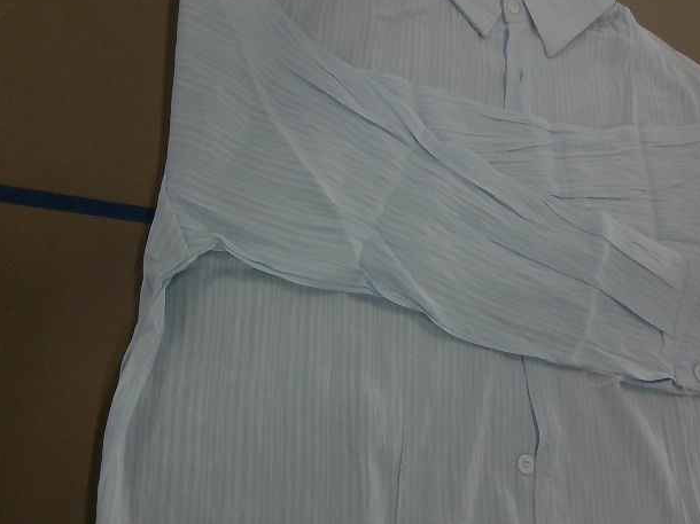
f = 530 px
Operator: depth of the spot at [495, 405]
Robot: About 0.351 meters.
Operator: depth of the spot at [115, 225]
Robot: About 0.307 meters.
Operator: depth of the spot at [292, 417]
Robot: About 0.310 meters.
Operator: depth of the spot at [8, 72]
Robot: About 0.309 meters.
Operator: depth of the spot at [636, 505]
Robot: About 0.366 meters.
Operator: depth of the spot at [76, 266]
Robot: About 0.294 meters.
